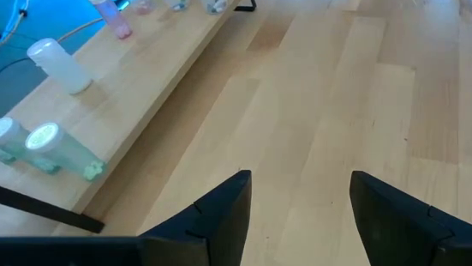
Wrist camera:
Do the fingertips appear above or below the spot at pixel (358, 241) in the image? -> above
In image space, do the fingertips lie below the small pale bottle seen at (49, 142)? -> yes
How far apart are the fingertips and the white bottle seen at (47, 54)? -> 35.7 centimeters
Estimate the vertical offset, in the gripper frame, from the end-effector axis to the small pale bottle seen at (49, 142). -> 2.2 centimeters down
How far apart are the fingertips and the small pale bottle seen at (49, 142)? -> 22.2 centimeters
